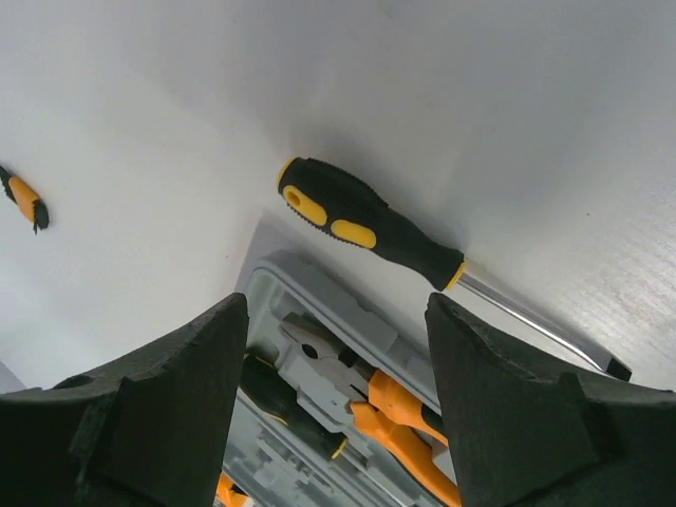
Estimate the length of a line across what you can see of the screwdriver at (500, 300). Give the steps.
True size: about 15.6 cm
Endpoints: (282, 170), (629, 378)
Apparent size = sqrt((629 - 282)^2 + (378 - 170)^2) = 405 px
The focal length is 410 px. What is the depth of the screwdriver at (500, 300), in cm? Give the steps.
Distance = focal length * true size / apparent size = 410 * 15.6 / 405 = 15.8 cm
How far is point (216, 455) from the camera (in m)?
0.110
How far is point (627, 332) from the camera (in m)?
0.148
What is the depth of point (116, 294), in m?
0.352
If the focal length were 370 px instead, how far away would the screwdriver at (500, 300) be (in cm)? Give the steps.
Distance = focal length * true size / apparent size = 370 * 15.6 / 405 = 14.3 cm
